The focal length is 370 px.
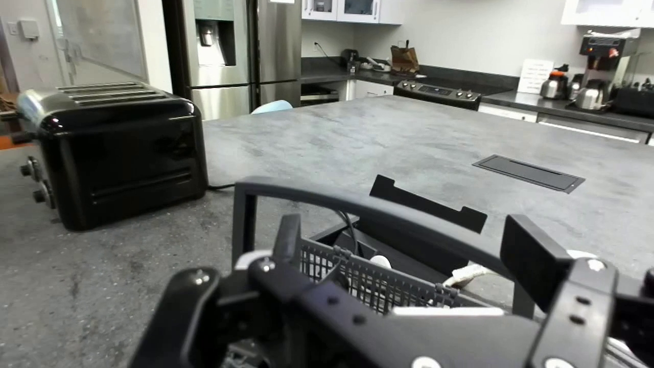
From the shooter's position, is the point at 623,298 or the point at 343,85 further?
the point at 343,85

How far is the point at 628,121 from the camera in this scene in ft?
7.14

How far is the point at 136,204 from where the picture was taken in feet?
2.08

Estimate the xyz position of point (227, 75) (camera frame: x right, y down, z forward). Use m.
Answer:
(-0.701, -0.747, 2.563)

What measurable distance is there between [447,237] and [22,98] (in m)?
0.77

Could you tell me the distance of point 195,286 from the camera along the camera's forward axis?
0.10m

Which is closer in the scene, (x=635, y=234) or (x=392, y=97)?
(x=635, y=234)

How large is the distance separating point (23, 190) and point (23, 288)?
340 mm

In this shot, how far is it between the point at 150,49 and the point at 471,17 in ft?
8.31

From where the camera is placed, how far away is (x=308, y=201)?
25.3cm

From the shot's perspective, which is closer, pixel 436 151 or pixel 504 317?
pixel 504 317

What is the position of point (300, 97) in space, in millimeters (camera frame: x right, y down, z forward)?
(-247, -731, 3141)

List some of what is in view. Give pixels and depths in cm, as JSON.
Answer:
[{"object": "basket", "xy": [377, 279], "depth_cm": 34.1}]

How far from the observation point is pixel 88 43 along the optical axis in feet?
10.14

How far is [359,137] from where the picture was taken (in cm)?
114.7

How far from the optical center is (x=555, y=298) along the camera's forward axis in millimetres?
93

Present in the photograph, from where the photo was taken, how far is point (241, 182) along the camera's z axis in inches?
11.03

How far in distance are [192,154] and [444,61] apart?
3249 mm
